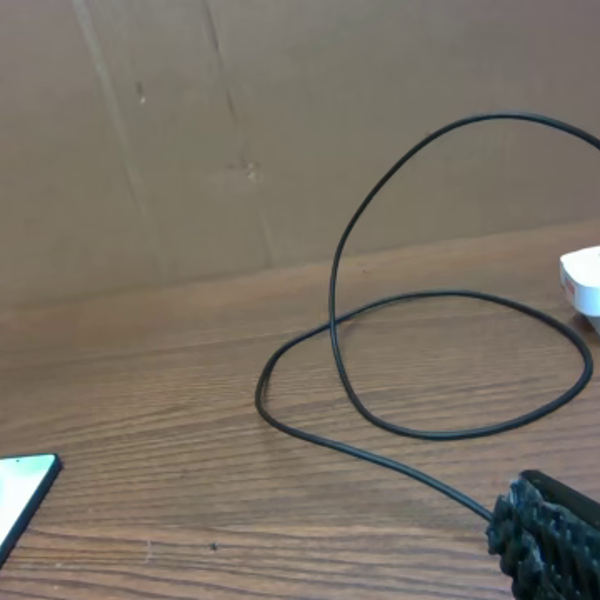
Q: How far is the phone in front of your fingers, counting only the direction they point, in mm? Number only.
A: 239
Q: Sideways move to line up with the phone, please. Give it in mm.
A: left 178
